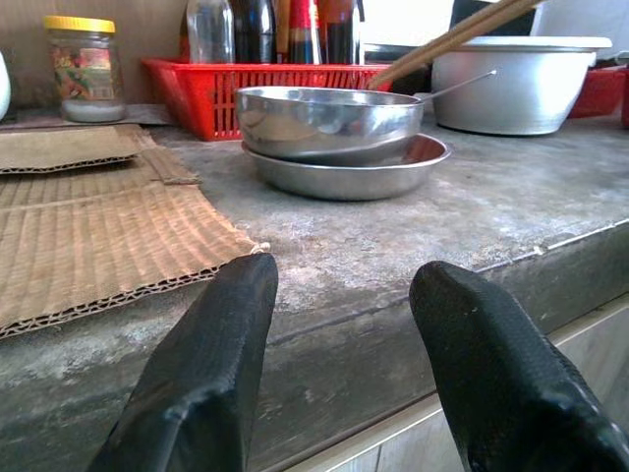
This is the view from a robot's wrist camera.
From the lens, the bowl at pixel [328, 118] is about 26 centimetres away.
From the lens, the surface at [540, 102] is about 52 centimetres away.
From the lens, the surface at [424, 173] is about 29 centimetres away.
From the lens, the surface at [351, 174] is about 26 centimetres away.
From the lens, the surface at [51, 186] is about 28 centimetres away.
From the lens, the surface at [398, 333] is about 19 centimetres away.
